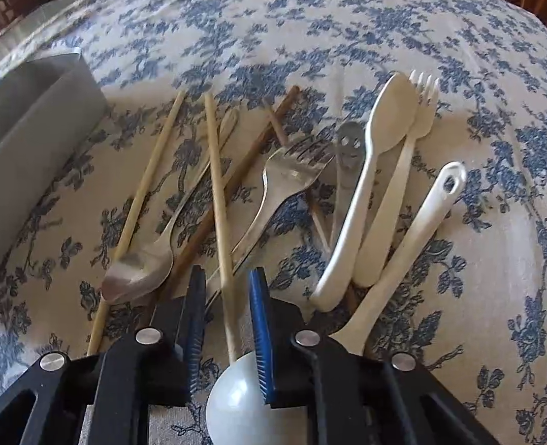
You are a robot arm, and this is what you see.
| the steel spoon at (140, 272) camera depth (mm) | 130 |
| farther of the white plastic fork at (407, 168) and the white ladle at (407, 254) | white plastic fork |
| additional distance the point at (457, 84) beyond the dark brown chopstick at (245, 162) (mm) | 34 |
| the steel fork at (285, 173) depth (mm) | 150 |
| distance the white plastic spoon at (369, 168) to the white plastic fork at (407, 168) (mm) | 24 |
| depth diff the point at (158, 9) - the point at (309, 177) (mm) | 190 |
| distance camera to the white plastic spoon at (369, 168) (mm) | 156 |
| the point at (387, 141) camera distance (mm) | 167 |
